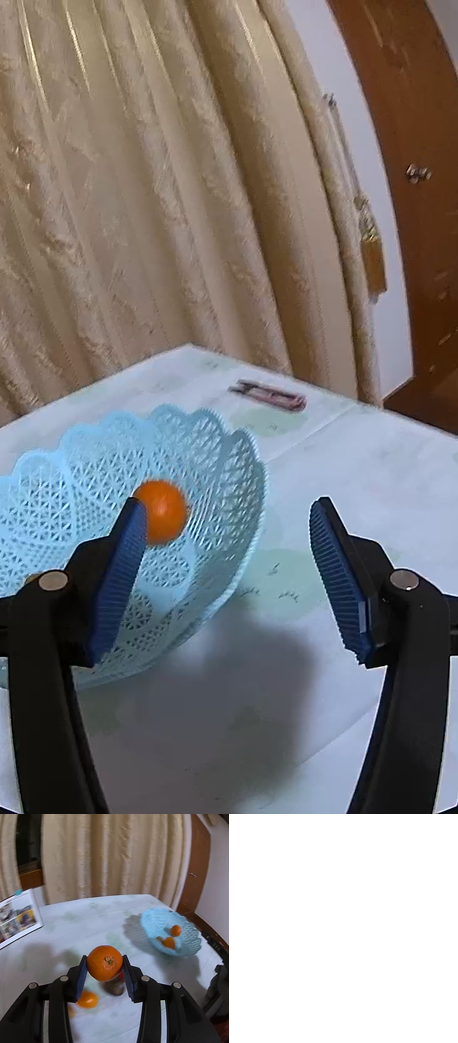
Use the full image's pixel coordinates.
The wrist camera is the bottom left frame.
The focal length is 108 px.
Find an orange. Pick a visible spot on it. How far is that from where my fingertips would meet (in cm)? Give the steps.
Where the fingertips would meet: at (104, 958), depth ≈ 13.1 cm
Orange: at (104, 965), depth ≈ 9.6 cm
Forward = object depth − fingertip depth = 9.6 − 13.1 = -3.5 cm
Right of the fingertips ≈ 0.0 cm
Down from the fingertips ≈ -0.3 cm
Total distance = √(forward² + right² + down²) = √((-3.5)² + 0.0² + (-0.3)²) = 3.5 cm
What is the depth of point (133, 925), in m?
0.362
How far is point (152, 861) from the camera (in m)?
0.651
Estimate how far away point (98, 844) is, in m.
0.469
